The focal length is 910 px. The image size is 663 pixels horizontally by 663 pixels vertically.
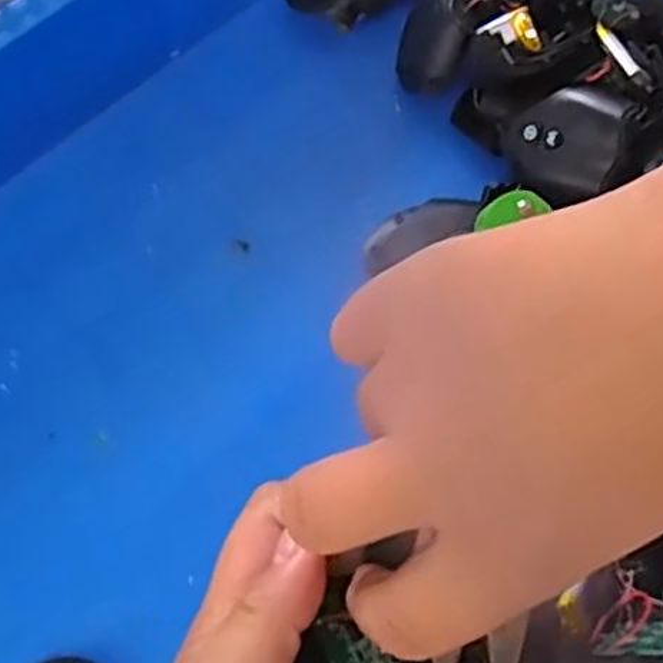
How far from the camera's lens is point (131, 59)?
0.433 m

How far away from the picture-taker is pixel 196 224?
42.7cm

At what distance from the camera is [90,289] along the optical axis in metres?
0.420

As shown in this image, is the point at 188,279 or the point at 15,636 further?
the point at 188,279

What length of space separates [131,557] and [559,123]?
0.257m

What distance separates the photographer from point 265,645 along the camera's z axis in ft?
0.711

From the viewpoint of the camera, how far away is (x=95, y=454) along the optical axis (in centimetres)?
40.3

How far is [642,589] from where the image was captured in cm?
31.1

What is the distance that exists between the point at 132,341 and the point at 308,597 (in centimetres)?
21.7

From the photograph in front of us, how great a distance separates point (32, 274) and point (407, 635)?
28.3 cm

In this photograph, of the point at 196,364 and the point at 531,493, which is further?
the point at 196,364

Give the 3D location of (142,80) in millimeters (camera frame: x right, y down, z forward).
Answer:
(-93, -124, 446)

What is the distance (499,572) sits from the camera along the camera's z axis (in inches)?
7.39

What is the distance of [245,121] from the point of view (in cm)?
44.0

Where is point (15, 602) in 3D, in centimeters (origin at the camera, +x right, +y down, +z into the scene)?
(-12.7, 10.8, 38.4)

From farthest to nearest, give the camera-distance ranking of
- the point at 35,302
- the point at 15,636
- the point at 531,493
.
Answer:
the point at 35,302, the point at 15,636, the point at 531,493

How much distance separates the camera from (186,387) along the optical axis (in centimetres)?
41.3

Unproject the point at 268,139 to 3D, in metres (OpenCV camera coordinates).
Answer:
(-0.030, -0.093, 0.437)

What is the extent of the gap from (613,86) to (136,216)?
223mm

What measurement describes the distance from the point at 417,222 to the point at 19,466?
0.647ft

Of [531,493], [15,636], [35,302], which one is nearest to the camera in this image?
[531,493]

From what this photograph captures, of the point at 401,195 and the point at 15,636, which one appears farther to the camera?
the point at 401,195

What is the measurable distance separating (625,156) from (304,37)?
0.565 ft
